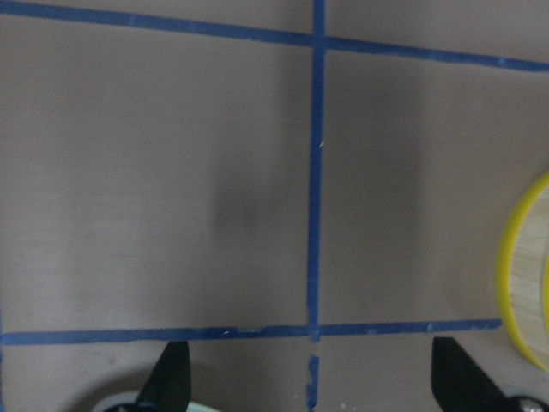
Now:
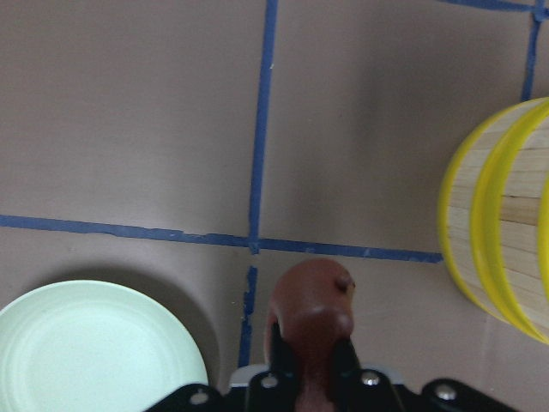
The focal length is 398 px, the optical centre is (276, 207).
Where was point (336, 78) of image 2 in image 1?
[389, 150]
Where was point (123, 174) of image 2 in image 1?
[168, 272]
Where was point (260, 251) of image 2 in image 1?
[321, 338]
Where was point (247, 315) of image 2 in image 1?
[311, 408]
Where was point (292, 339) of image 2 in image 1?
moved
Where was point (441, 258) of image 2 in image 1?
[500, 324]
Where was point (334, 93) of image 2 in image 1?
[388, 165]
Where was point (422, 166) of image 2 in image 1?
[478, 232]
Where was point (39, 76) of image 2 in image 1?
[67, 172]
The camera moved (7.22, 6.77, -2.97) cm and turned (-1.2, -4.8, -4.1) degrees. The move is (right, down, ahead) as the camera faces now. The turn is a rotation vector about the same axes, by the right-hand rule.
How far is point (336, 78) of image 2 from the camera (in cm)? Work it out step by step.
Same point in image 1: (389, 150)
Lens distortion: small
Corrected for the turn = (389, 150) rotated by (1.2, 4.8, 4.1) degrees = (431, 149)
Parallax in x = 431 - 336 = 95 px
Pixels from centre = 431 - 276 = 155 px
Depth = (focal length * move right - pixels from centre * move ahead) / parallax = (398 * 7.22 - 155 * (-2.97)) / 95 = (2873.56 - (-460.35)) / 95 = 3333.91 / 95 = 35.1 cm
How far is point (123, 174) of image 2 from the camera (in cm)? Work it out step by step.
Same point in image 1: (168, 272)
Lens distortion: small
Corrected for the turn = (168, 272) rotated by (1.2, 4.8, 4.1) degrees = (199, 256)
Parallax in y = 256 - 174 = 82 px
Pixels from centre = 256 - 207 = 49 px
Depth = (focal length * move down - pixels from centre * move ahead) / parallax = (398 * 6.77 - 49 * (-2.97)) / 82 = (2694.46 - (-145.53)) / 82 = 2839.99 / 82 = 34.6 cm
